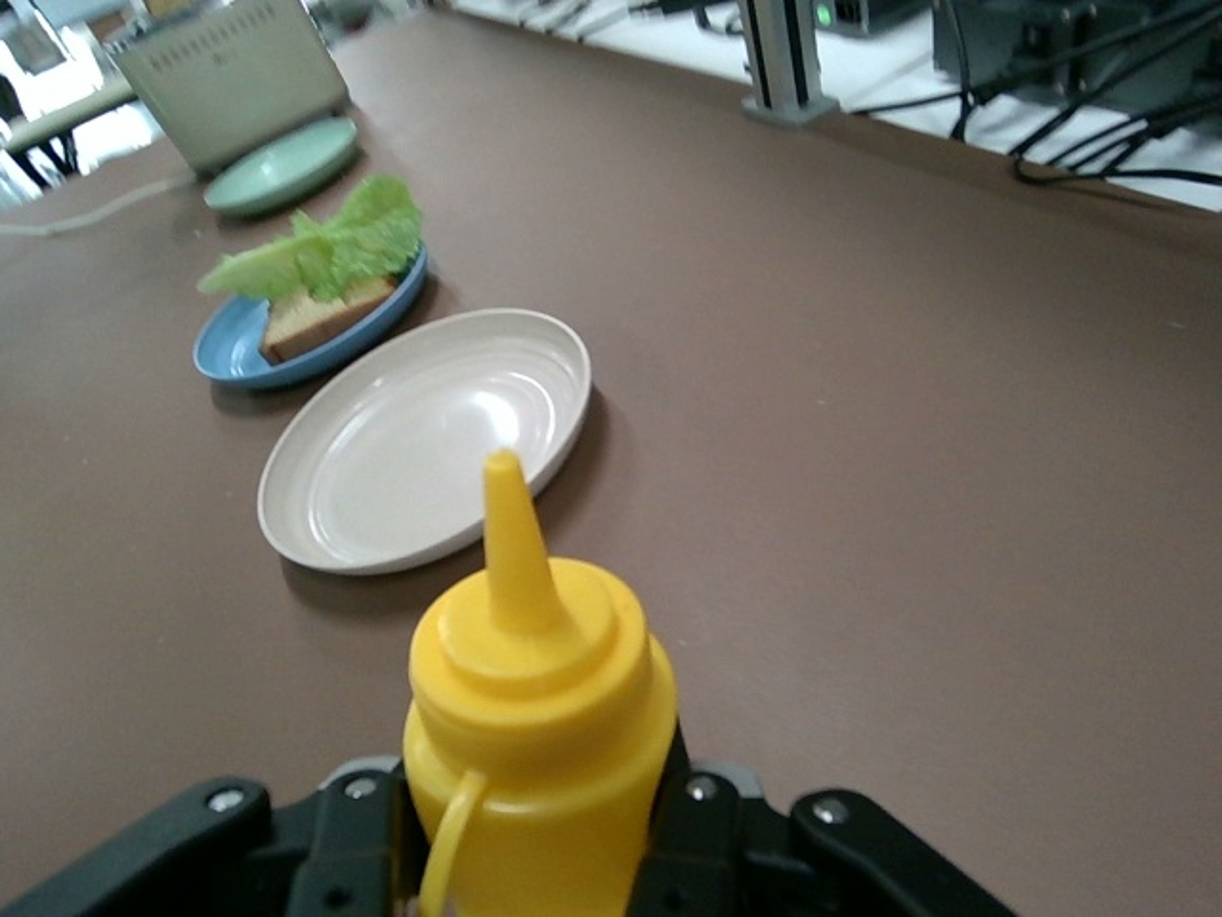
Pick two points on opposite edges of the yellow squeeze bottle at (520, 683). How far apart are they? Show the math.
Physical span ~ 4.0 cm
Endpoints: (411, 683), (673, 683)
Apparent span = 673 - 411 = 262 px
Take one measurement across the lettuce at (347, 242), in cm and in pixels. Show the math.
Physical span ~ 14.8 cm
Endpoints: (240, 295), (417, 209)
Apparent span = sqrt((417 - 240)**2 + (295 - 209)**2) = 197 px
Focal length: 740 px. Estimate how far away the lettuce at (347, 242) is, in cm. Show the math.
Distance = focal length * physical span / apparent span = 740 * 14.8 / 197 = 55.6 cm
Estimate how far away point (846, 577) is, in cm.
28.7
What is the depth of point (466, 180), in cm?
72.1
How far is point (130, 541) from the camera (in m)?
0.459
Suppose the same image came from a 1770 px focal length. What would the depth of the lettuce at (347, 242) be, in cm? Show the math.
Distance = focal length * physical span / apparent span = 1770 * 14.8 / 197 = 133.0 cm
